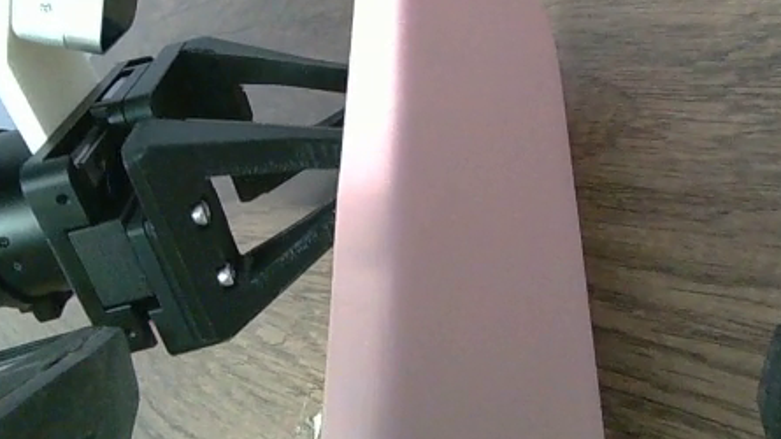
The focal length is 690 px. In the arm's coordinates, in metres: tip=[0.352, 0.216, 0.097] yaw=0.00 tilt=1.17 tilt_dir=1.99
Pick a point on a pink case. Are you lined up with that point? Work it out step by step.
Pink case: at (465, 431)
Where the gripper would land if it went straight down: (717, 434)
Error right in the picture ≈ -0.013 m
Error up in the picture ≈ -0.005 m
Picture right, in the arm's axes = (cos(yaw), sin(yaw)) = (cos(0.00), sin(0.00)) = (1.000, 0.000)
Picture up, in the arm's axes = (-sin(yaw), cos(yaw)) = (0.000, 1.000)
Move = error right × picture right + error up × picture up = -0.013 × (1.000, 0.000) + (-0.005) × (0.000, 1.000) = (-0.013, -0.005) m
New position = tip + move = (0.352, 0.216) + (-0.013, -0.005) = (0.339, 0.211) m
Distance to move = √((-0.013)² + (-0.005)²) = 0.014 m
Lined up (within 0.02 m)? 0.014 < 0.02, so yes
